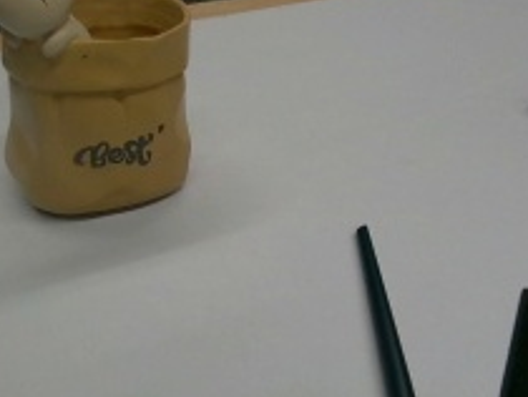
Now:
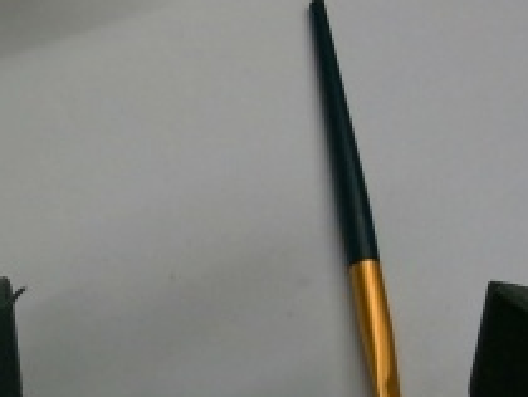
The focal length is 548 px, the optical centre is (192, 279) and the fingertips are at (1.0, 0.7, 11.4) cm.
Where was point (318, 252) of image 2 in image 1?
out of view
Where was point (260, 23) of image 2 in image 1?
[316, 247]
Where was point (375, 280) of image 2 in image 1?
out of view
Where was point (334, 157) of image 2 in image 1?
[383, 355]
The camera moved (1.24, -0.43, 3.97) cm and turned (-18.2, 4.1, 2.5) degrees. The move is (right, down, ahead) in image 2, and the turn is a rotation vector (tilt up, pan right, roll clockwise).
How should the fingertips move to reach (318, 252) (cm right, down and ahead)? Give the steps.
In image 1: out of view, so can't triangulate
Estimated depth ≈ 14.3 cm
Right of the camera = (x − centre x) × depth / focal length = (318 − 192) × 14.3 / 548 = 3.3 cm
Down from the camera = (y − centre y) × depth / focal length = (252 − 279) × 14.3 / 548 = -0.7 cm
Offset = (right, down, depth) − fingertips = (3.3, -0.7, 14.3) − (1.0, 0.7, 11.4) = (2.3, -1.4, 2.9) cm
Would closing now pinch that exact spot? no
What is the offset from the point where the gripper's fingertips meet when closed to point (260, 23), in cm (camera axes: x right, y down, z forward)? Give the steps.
In image 1: (316, 247)
Lens distortion: small
Corrected for the turn = (316, 247) rotated by (18.2, -4.1, -2.5) degrees = (277, 59)
Parallax in y = 59 − 23 = 36 px
Pixels from centre = 59 − 279 = -220 px
Depth = (focal length × move down − pixels from centre × move ahead) / parallax = (548 × (-0.43) − (-220) × 3.97) / 36 = (-235.64 − (-873.4)) / 36 = 637.76 / 36 = 17.7 cm
Right of the camera = (x − centre x) × depth / focal length = (260 − 192) × 17.7 / 548 = 2.2 cm
Down from the camera = (y − centre y) × depth / focal length = (23 − 279) × 17.7 / 548 = -8.3 cm
Offset = (right, down, depth) − fingertips = (2.2, -8.3, 17.7) − (1.0, 0.7, 11.4) = (1.2, -9.0, 6.3) cm
Would closing now pinch that exact spot? no
